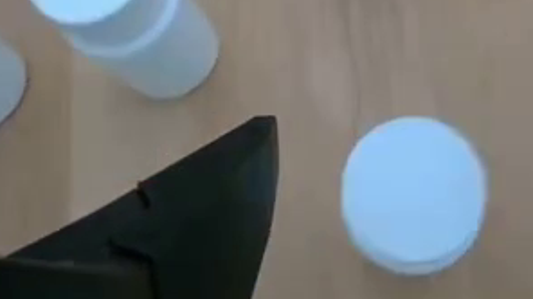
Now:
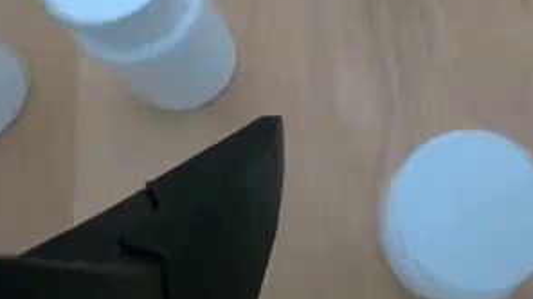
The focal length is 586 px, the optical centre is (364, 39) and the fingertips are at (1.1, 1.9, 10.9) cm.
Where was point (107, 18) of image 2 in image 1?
[91, 18]
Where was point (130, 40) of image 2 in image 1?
[114, 37]
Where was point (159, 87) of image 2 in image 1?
[144, 78]
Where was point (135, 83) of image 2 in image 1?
[123, 76]
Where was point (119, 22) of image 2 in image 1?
[105, 20]
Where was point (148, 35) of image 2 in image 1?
[129, 32]
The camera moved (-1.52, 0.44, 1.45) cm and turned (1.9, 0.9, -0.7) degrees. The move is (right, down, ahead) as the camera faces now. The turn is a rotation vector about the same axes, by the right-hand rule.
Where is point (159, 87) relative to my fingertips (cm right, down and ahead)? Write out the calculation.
In image 1: (144, 78)
Lens distortion: small
With the camera's turn undone = (144, 78) rotated by (-1.9, -0.9, 0.7) degrees = (132, 95)
Shift in x = 132 - 159 = -27 px
Pixels from centre = 132 - 364 = -232 px
Depth = (focal length * move right - pixels from centre * move ahead) / shift = (586 * (-1.52) - (-232) * 1.45) / (-27) = (-890.72 - (-336.4)) / (-27) = -554.32 / (-27) = 20.5 cm
Right of the camera = (x - centre x) * depth / focal length = (159 - 364) * 20.5 / 586 = -7.2 cm
Down from the camera = (y - centre y) * depth / focal length = (87 - 39) * 20.5 / 586 = 1.7 cm
From the fingertips = (right, down, depth) - fingertips = (-7.2, 1.7, 20.5) - (1.1, 1.9, 10.9) = (-8.3, -0.2, 9.6) cm
Between the fingers? no
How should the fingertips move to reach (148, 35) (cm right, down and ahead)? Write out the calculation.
In image 1: (129, 32)
Lens distortion: small
With the camera's turn undone = (129, 32) rotated by (-1.9, -0.9, 0.7) degrees = (118, 49)
Shift in x = 118 - 148 = -30 px
Pixels from centre = 118 - 364 = -246 px
Depth = (focal length * move right - pixels from centre * move ahead) / shift = (586 * (-1.52) - (-246) * 1.45) / (-30) = (-890.72 - (-356.7)) / (-30) = -534.02 / (-30) = 17.8 cm
Right of the camera = (x - centre x) * depth / focal length = (148 - 364) * 17.8 / 586 = -6.6 cm
Down from the camera = (y - centre y) * depth / focal length = (35 - 39) * 17.8 / 586 = -0.1 cm
From the fingertips = (right, down, depth) - fingertips = (-6.6, -0.1, 17.8) - (1.1, 1.9, 10.9) = (-7.7, -2.0, 6.9) cm
Between the fingers? no
